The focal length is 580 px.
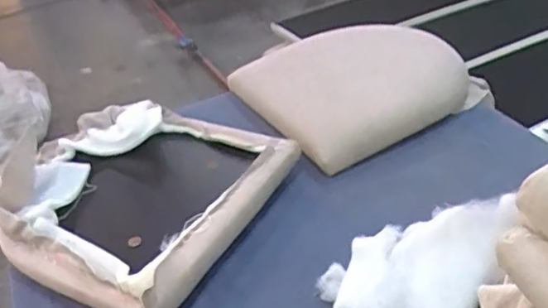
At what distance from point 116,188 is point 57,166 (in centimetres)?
12.4

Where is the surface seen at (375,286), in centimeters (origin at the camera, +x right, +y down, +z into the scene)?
(14.1, 18.3, 79.9)

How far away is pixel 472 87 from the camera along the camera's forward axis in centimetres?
125.3

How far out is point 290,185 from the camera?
1.057 meters

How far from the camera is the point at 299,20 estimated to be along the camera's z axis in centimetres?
226.2

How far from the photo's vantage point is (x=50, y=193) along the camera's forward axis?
3.399 ft

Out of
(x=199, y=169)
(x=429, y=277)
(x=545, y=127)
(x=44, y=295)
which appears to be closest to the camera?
(x=429, y=277)

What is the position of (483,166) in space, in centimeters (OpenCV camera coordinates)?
(41.6, 2.4, 114.9)

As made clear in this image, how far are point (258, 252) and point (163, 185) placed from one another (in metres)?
0.248

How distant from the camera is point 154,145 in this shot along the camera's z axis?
43.78 inches

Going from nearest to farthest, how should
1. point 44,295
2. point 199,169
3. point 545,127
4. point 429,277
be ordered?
point 429,277, point 44,295, point 199,169, point 545,127

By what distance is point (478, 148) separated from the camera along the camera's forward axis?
1.148m

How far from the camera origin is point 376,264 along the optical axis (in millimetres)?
830

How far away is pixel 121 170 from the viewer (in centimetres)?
109.4

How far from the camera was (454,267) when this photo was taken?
760 millimetres

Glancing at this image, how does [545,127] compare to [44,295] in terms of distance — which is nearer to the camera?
[44,295]

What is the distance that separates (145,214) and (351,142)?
413 millimetres

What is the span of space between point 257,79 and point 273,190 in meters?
0.296

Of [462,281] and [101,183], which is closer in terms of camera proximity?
[462,281]

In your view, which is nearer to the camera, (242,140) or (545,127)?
(242,140)

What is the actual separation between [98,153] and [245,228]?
0.352 metres

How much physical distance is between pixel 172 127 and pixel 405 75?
1.660ft
